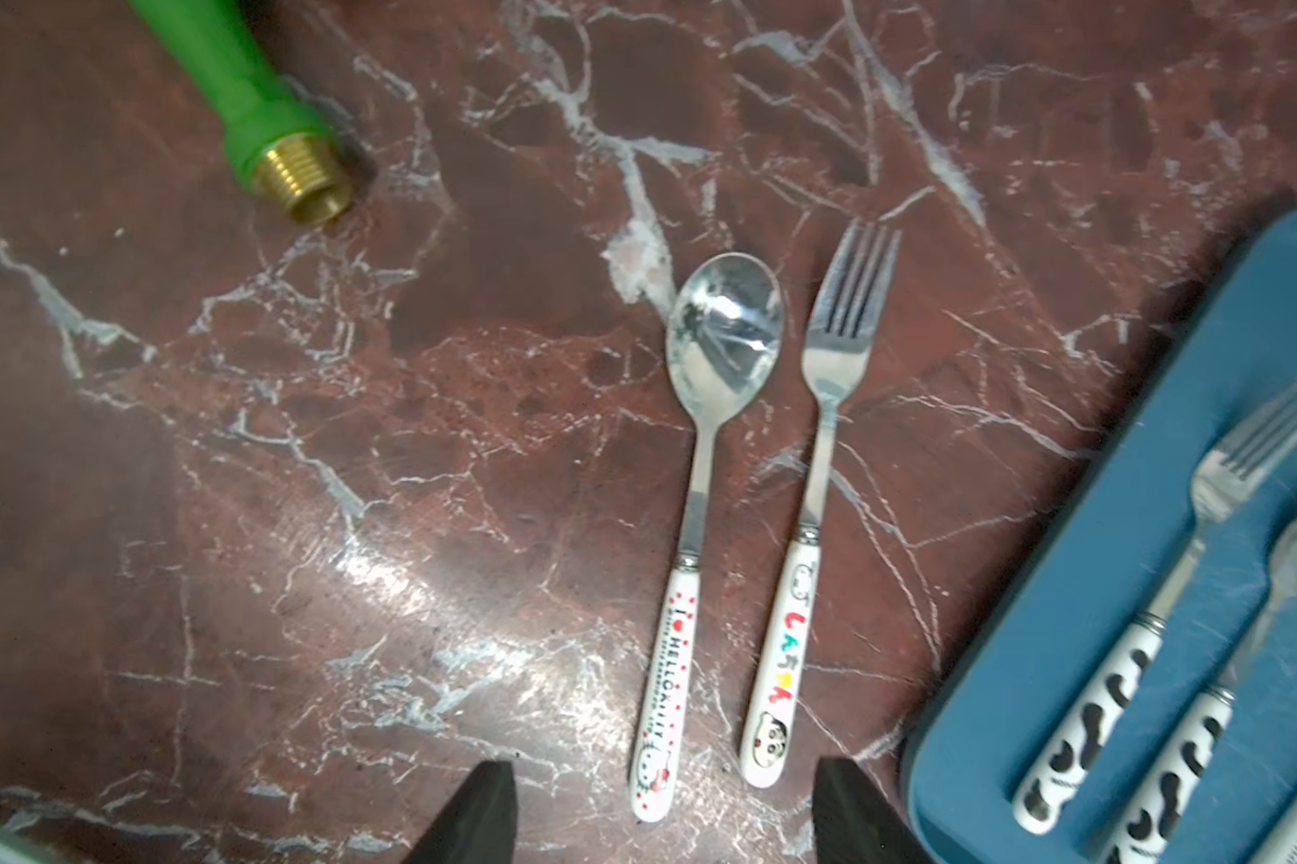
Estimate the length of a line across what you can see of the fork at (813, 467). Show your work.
True size ≈ 18.2 cm
Endpoints: (744, 777), (867, 225)
Size in pixels = √((867 - 744)² + (777 - 225)²) = 566 px
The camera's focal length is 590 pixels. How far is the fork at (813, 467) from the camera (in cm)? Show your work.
Depth = focal length · true size / size in pixels = 590 · 18.2 / 566 = 19.0 cm
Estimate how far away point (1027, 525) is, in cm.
22.0
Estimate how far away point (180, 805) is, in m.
0.184
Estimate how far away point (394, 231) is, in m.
0.179
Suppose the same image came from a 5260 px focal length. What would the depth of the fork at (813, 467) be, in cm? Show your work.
Depth = focal length · true size / size in pixels = 5260 · 18.2 / 566 = 169.1 cm
